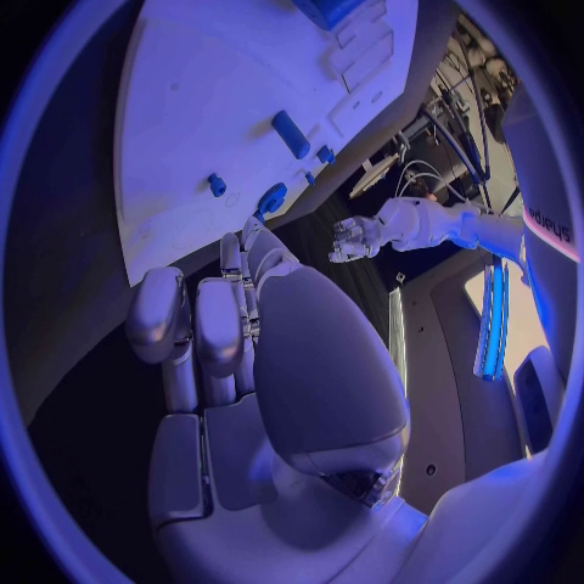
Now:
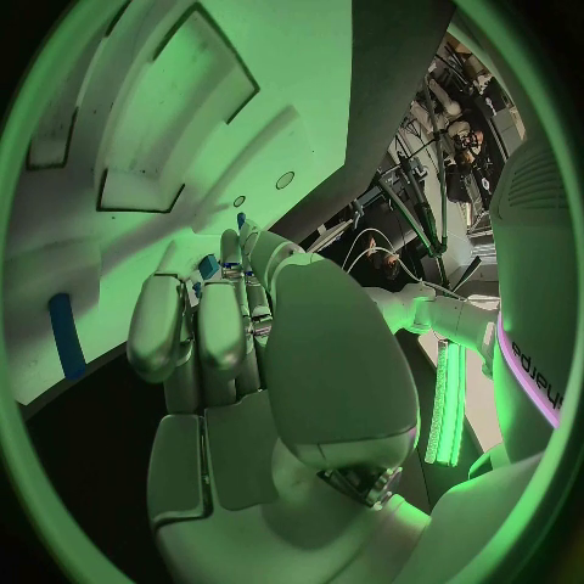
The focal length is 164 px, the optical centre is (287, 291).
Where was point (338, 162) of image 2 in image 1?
[400, 90]
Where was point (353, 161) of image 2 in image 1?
[409, 90]
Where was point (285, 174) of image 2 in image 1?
[377, 93]
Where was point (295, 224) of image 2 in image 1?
[363, 142]
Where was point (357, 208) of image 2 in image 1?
[402, 141]
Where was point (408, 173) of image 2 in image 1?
[451, 106]
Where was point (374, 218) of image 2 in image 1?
[421, 151]
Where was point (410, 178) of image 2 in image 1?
[454, 111]
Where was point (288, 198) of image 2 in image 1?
[371, 113]
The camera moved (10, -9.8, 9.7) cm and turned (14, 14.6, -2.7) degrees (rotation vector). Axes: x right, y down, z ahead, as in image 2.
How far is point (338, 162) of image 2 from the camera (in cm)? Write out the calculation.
Same point in image 1: (400, 90)
Lens distortion: too large to triangulate
Depth by eye ≈ 20.7 cm
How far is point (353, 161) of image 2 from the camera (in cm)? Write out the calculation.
Same point in image 1: (409, 90)
Lens distortion: too large to triangulate
Depth by eye ≈ 23.6 cm
